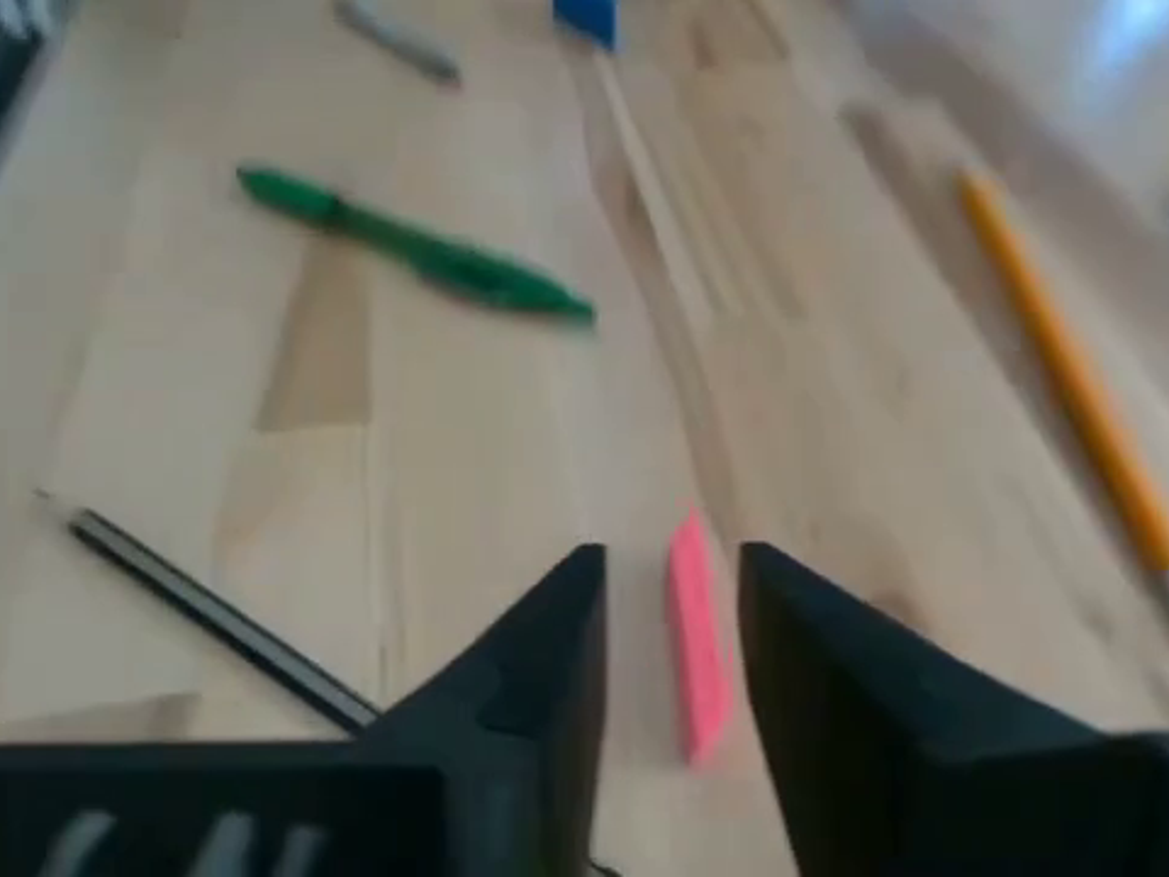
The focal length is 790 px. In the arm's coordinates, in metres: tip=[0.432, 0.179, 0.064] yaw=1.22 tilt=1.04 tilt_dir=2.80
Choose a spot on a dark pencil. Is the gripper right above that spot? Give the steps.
Dark pencil: at (213, 619)
Where the gripper would land: (661, 744)
Error right in the picture ~ -0.101 m
Error up in the picture ~ 0.026 m
Picture right, in the arm's axes = (cos(yaw), sin(yaw)) = (cos(1.22), sin(1.22)) = (0.344, 0.939)
Picture up, in the arm's axes = (-sin(yaw), cos(yaw)) = (-0.939, 0.344)
Move = error right * picture right + error up * picture up = -0.101 * (0.344, 0.939) + 0.026 * (-0.939, 0.344) = (-0.059, -0.086) m
Goal = tip + move = (0.432, 0.179) + (-0.059, -0.086) = (0.373, 0.093) m
Distance to move = sqrt((-0.059)**2 + (-0.086)**2) = 0.104 m
Lined up (within 0.02 m)? 0.104 >= 0.02, so no
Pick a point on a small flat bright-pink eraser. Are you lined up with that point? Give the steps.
Small flat bright-pink eraser: at (692, 663)
Where the gripper would land: (661, 744)
Error right in the picture ~ 0.007 m
Error up in the picture ~ 0.016 m
Picture right, in the arm's axes = (cos(yaw), sin(yaw)) = (cos(1.22), sin(1.22)) = (0.344, 0.939)
Picture up, in the arm's axes = (-sin(yaw), cos(yaw)) = (-0.939, 0.344)
Move = error right * picture right + error up * picture up = 0.007 * (0.344, 0.939) + 0.016 * (-0.939, 0.344) = (-0.013, 0.012) m
Goal = tip + move = (0.432, 0.179) + (-0.013, 0.012) = (0.419, 0.191) m
Distance to move = sqrt((-0.013)**2 + 0.012**2) = 0.018 m
Lined up (within 0.02 m)? 0.018 < 0.02, so yes
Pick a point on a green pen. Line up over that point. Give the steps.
Green pen: at (412, 239)
Where the gripper would land: (661, 744)
Error right in the picture ~ -0.073 m
Error up in the picture ~ 0.152 m
Picture right, in the arm's axes = (cos(yaw), sin(yaw)) = (cos(1.22), sin(1.22)) = (0.344, 0.939)
Picture up, in the arm's axes = (-sin(yaw), cos(yaw)) = (-0.939, 0.344)
Move = error right * picture right + error up * picture up = -0.073 * (0.344, 0.939) + 0.152 * (-0.939, 0.344) = (-0.168, -0.016) m
Goal = tip + move = (0.432, 0.179) + (-0.168, -0.016) = (0.264, 0.163) m
Distance to move = sqrt((-0.168)**2 + (-0.016)**2) = 0.169 m
Lined up before moving (within 0.02 m)? 0.169 >= 0.02, so no
